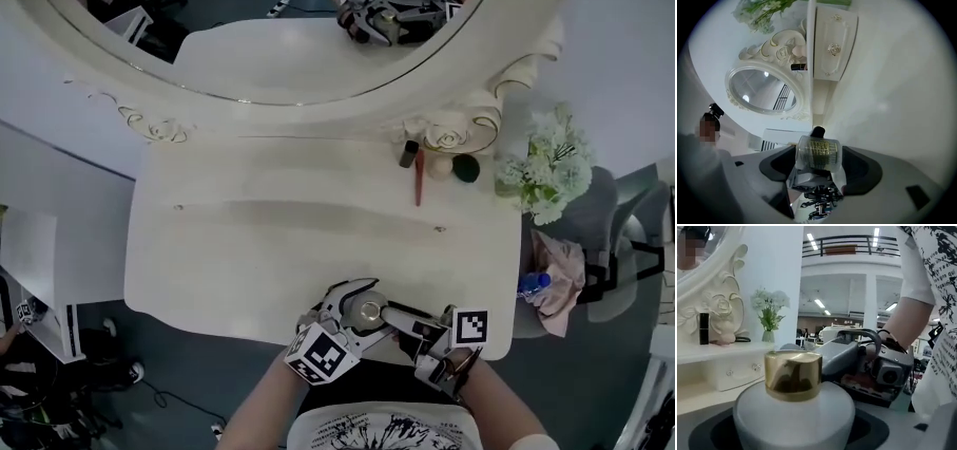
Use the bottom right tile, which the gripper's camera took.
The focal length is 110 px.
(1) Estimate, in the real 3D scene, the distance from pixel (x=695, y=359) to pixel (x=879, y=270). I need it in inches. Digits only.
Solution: 123.0
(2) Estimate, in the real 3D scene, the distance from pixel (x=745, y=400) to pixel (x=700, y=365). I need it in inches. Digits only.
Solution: 10.0
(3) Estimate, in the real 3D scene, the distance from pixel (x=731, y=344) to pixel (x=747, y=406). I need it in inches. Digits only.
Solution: 8.6
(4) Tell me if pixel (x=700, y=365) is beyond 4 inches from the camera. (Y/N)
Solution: Y
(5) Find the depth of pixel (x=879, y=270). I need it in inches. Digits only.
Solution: 86.7
